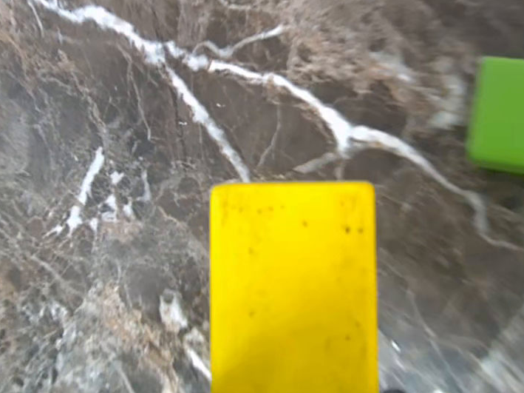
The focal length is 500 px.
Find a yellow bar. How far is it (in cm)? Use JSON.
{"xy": [290, 234], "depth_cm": 8.6}
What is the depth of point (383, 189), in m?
0.187
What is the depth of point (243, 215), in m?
0.087
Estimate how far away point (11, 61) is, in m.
0.268
